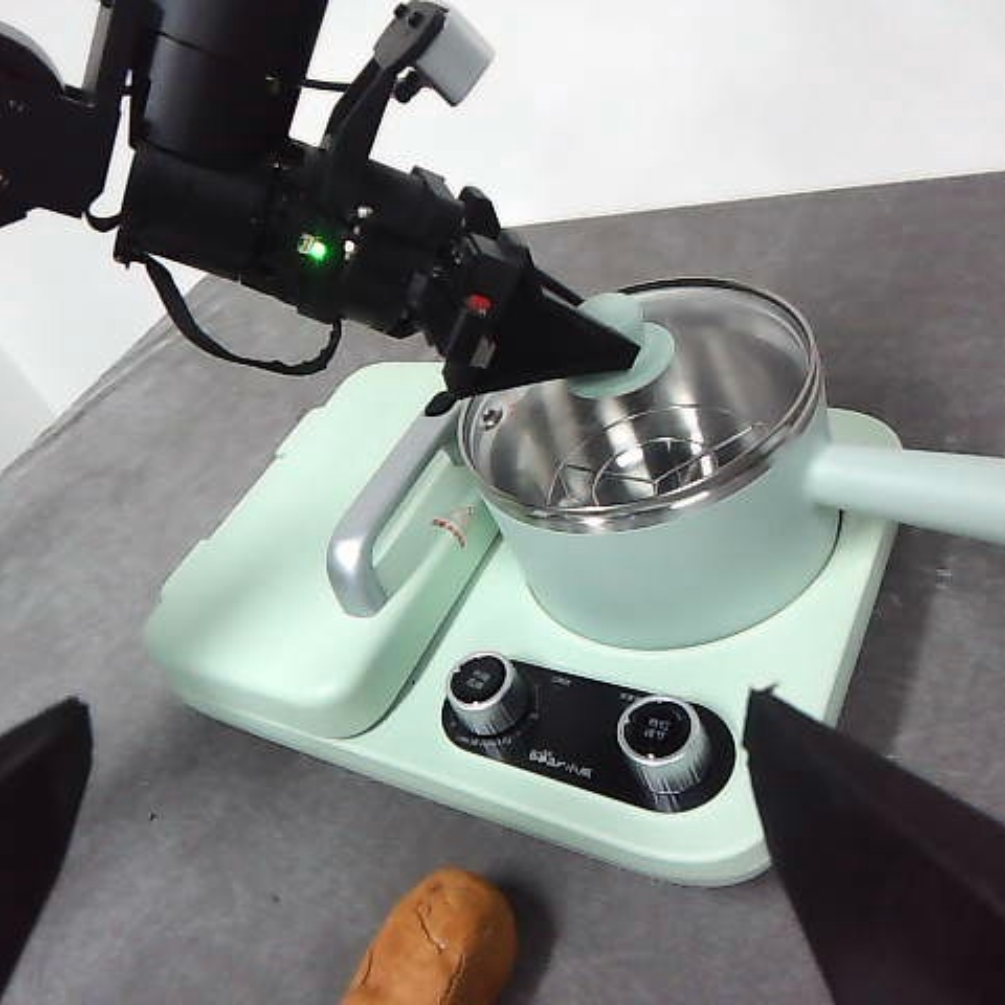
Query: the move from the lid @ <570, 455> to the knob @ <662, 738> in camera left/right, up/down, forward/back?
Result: 2.2 centimetres right, 11.7 centimetres down and 8.7 centimetres back
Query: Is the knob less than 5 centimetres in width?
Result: yes
